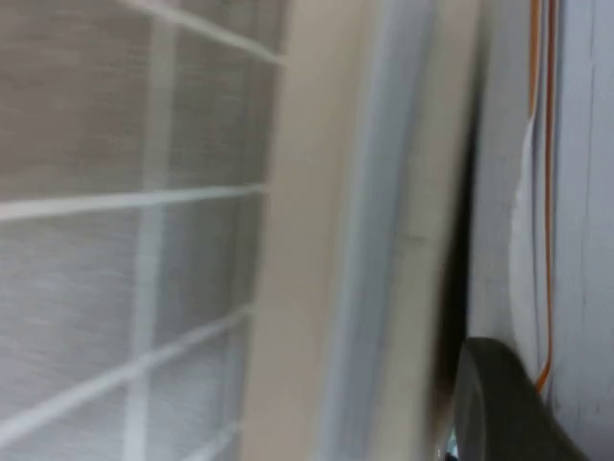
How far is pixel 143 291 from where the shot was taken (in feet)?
0.50

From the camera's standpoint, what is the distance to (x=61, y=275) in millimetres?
126

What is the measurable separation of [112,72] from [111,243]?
0.129 feet

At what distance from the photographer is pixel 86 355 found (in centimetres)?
13.5

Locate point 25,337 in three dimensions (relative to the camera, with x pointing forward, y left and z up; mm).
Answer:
(119, 57, -20)

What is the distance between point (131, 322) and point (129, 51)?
67 millimetres

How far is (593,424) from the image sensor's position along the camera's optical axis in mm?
96

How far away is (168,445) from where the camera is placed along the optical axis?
169 millimetres

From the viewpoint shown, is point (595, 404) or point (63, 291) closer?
point (595, 404)

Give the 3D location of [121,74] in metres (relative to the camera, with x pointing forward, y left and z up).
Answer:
(0.135, 0.042, 0.038)

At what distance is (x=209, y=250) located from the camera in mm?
180

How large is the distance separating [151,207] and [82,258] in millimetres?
25

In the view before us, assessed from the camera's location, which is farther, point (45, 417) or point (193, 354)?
point (193, 354)

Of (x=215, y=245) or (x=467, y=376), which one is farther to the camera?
(x=215, y=245)

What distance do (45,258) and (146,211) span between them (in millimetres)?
32

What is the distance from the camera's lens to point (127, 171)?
0.459 feet

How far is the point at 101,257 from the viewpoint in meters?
0.14

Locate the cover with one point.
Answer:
(576, 144)
